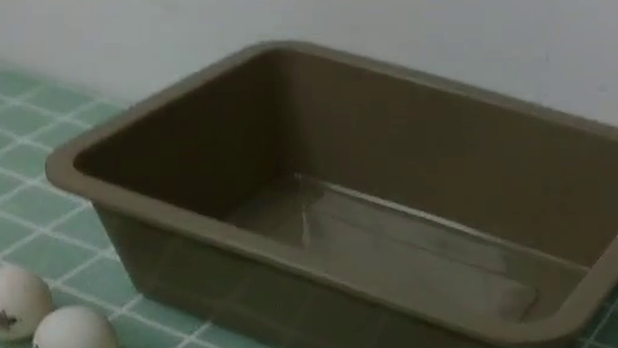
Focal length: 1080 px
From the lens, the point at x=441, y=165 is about 70.7 centimetres away.
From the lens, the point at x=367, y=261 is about 68.5 centimetres away.
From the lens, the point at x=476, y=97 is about 68.0 centimetres away.
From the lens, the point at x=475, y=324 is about 47.9 centimetres away.
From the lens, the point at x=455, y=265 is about 67.9 centimetres away.
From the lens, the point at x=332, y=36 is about 74.4 centimetres away.
